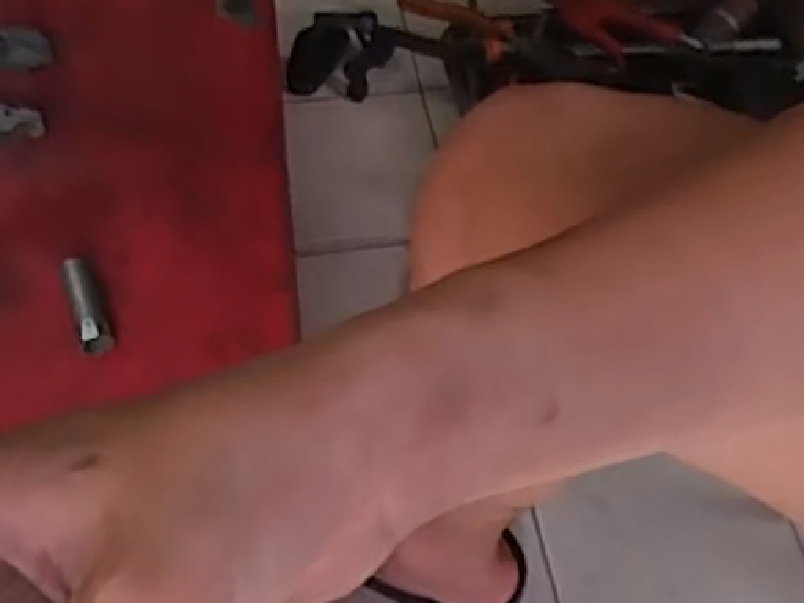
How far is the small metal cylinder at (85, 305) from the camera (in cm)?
71.2
